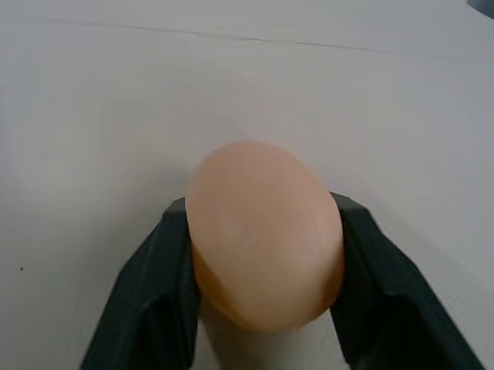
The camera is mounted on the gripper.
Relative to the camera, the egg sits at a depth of 0.063 m.
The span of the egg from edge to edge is 0.034 m.
